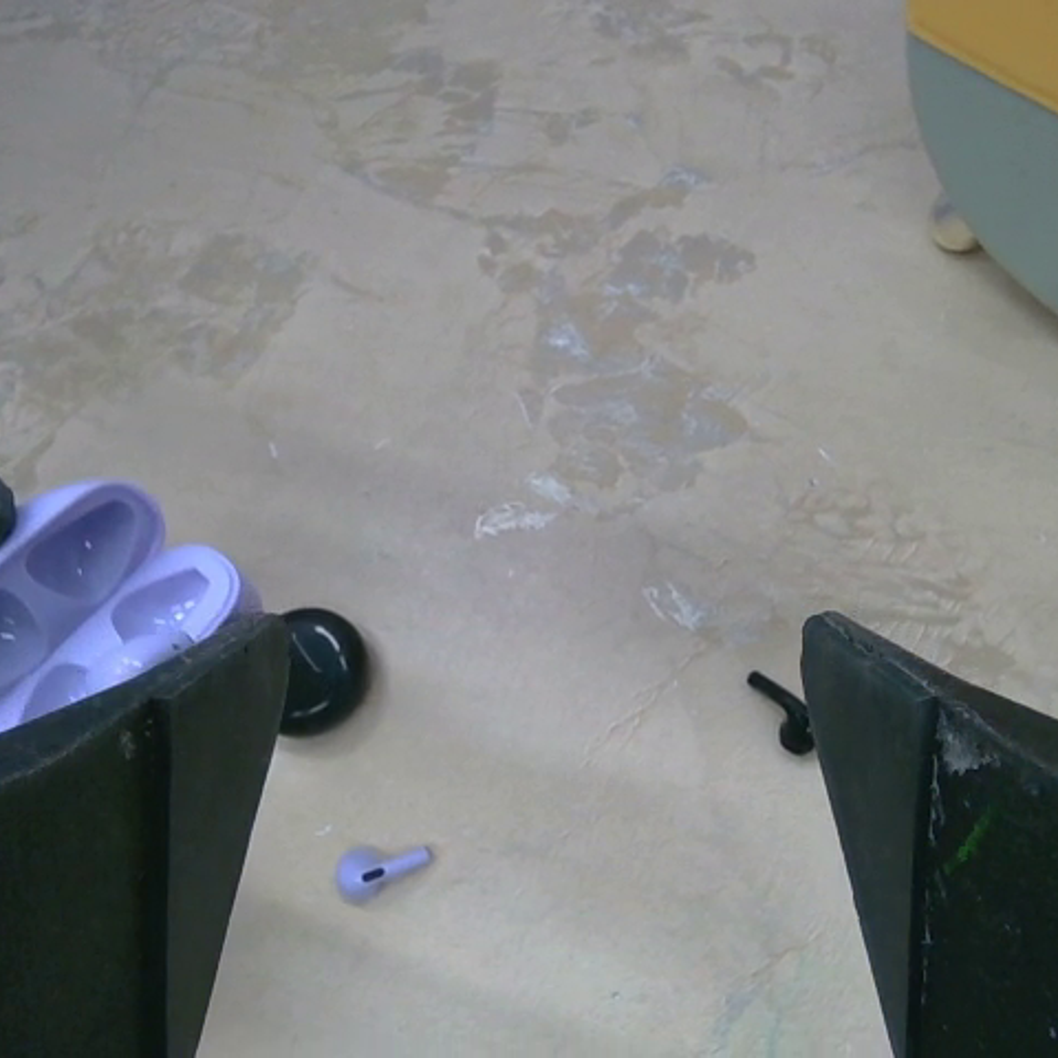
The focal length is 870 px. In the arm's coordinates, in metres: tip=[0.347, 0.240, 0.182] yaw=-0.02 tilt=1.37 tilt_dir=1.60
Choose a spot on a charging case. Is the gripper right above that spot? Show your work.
Charging case: pixel (82, 600)
Spot straight below the gripper: (645, 803)
Offset right in the picture ≈ -0.074 m
Offset up in the picture ≈ 0.002 m
Picture right, in the arm's axes = (cos(yaw), sin(yaw)) = (cos(-0.02), sin(-0.02)) = (1.000, -0.020)
Picture up, in the arm's axes = (-sin(yaw), cos(yaw)) = (0.020, 1.000)
Move = offset right * picture right + offset up * picture up = -0.074 * (1.000, -0.020) + 0.002 * (0.020, 1.000) = (-0.074, 0.003) m
Target = tip + move = (0.347, 0.240) + (-0.074, 0.003) = (0.273, 0.243) m
Distance to move = sqrt((-0.074)^2 + 0.003^2) = 0.074 m
Lined up (within 0.02 m)? 0.074 >= 0.02, so no
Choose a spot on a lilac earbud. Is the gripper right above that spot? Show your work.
Lilac earbud: pixel (362, 871)
Spot straight below the gripper: (645, 803)
Offset right in the picture ≈ -0.097 m
Offset up in the picture ≈ -0.022 m
Picture right, in the arm's axes = (cos(yaw), sin(yaw)) = (cos(-0.02), sin(-0.02)) = (1.000, -0.020)
Picture up, in the arm's axes = (-sin(yaw), cos(yaw)) = (0.020, 1.000)
Move = offset right * picture right + offset up * picture up = -0.097 * (1.000, -0.020) + (-0.022) * (0.020, 1.000) = (-0.097, -0.020) m
Target = tip + move = (0.347, 0.240) + (-0.097, -0.020) = (0.250, 0.220) m
Distance to move = sqrt((-0.097)^2 + (-0.020)^2) = 0.099 m
Lined up (within 0.02 m)? 0.099 >= 0.02, so no
